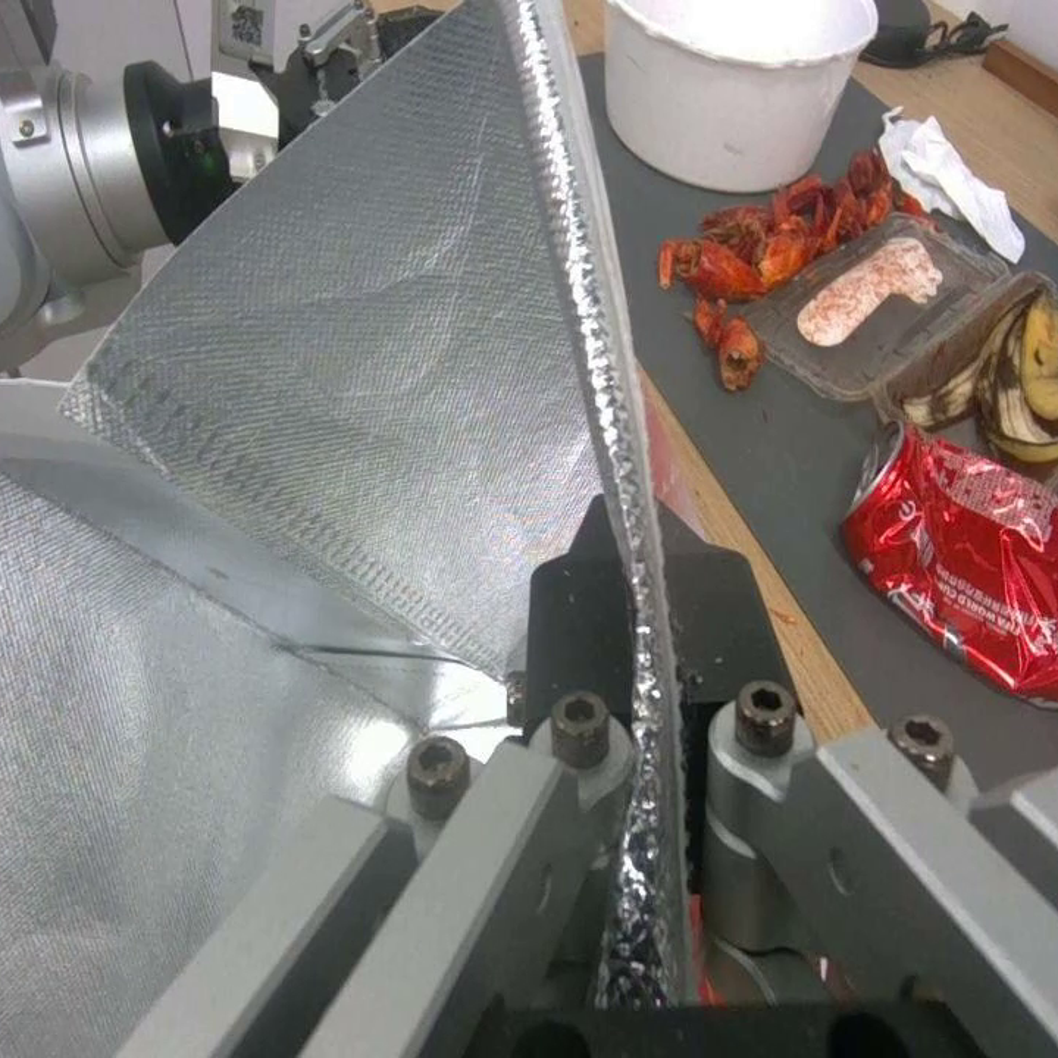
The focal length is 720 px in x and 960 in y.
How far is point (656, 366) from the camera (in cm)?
45.0
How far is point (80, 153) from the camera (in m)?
0.342
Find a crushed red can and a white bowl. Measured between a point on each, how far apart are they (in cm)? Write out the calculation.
Crushed red can: at (976, 553), depth: about 35.2 cm
White bowl: at (722, 85), depth: about 50.7 cm
Difference in the image plane: about 26.3 cm
Depth difference = 50.7 - 35.2 = 15.5 cm
Straight-line distance = sqrt(difference in the image plane^2 + depth difference^2) = sqrt(26.3^2 + 15.5^2) = 30.5 cm
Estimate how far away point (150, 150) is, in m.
0.347
